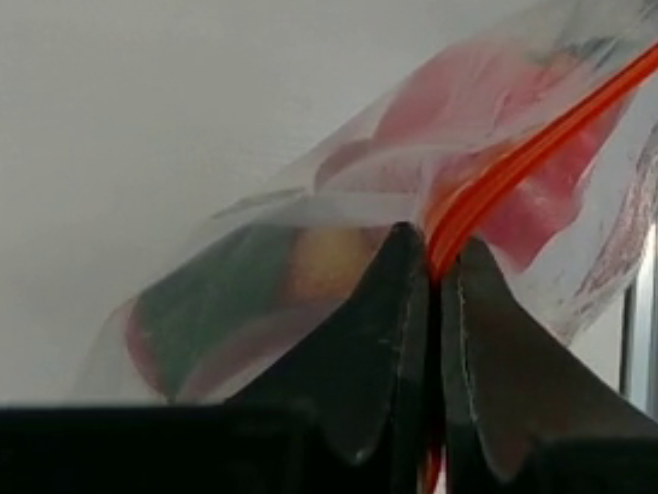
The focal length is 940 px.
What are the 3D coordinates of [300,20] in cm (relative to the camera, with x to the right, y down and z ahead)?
(-1.5, -11.9, 48.8)

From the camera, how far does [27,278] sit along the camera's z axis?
45.4 centimetres

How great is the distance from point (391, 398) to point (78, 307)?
388 mm

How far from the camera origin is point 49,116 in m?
0.471

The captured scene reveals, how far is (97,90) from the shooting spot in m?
0.475

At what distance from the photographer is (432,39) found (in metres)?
0.490

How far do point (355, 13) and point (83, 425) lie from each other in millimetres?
473

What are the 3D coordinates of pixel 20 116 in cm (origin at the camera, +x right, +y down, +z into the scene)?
(-14.9, -6.4, 47.0)

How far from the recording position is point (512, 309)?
10.6 centimetres

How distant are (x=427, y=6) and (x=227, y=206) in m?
0.151

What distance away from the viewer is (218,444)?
0.116ft

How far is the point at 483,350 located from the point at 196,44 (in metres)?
0.414

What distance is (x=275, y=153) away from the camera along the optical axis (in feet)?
1.549

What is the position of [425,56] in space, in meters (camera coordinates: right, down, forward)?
(0.051, -0.100, 0.487)

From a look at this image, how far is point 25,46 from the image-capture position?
1.568 ft

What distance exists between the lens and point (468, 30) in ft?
1.616
